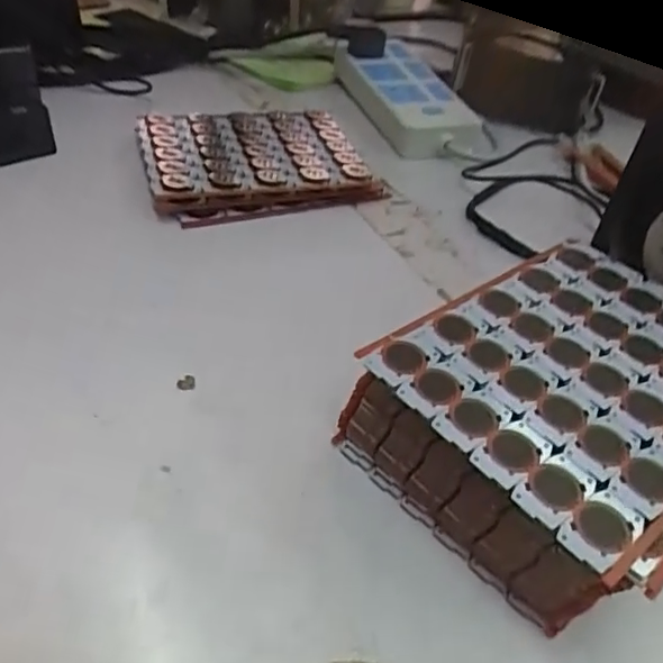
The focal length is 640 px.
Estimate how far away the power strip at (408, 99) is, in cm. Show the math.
Endpoints: (340, 47), (444, 152)
True size ≈ 12.5 cm
Size in pixels = √((444 - 340)² + (152 - 47)²) = 148 px
Depth = focal length × true size / size in pixels = 640 × 12.5 / 148 = 54.1 cm
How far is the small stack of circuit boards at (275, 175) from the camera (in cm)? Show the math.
Endpoints: (148, 188), (384, 183)
True size ≈ 16.3 cm
Size in pixels = √((384 - 148)² + (188 - 183)²) = 236 px
Depth = focal length × true size / size in pixels = 640 × 16.3 / 236 = 44.2 cm
